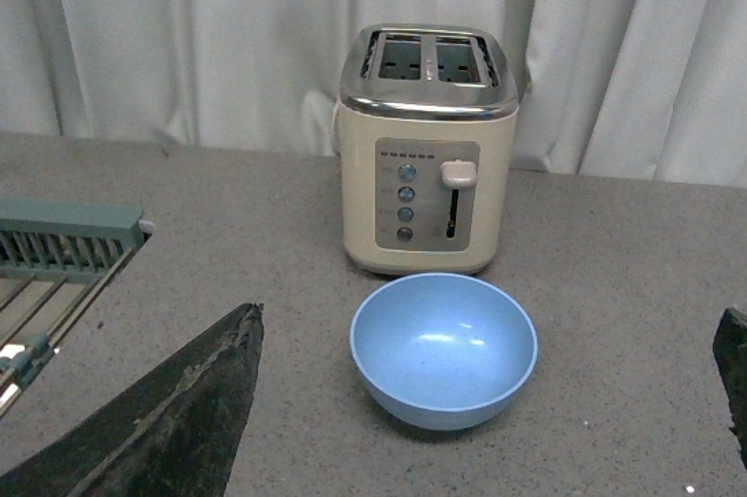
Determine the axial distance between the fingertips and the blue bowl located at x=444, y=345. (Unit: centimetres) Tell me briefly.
Estimated 26.0cm.
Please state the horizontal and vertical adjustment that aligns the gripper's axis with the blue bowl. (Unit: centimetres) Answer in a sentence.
Move 0.1cm to the left and 24.4cm down.
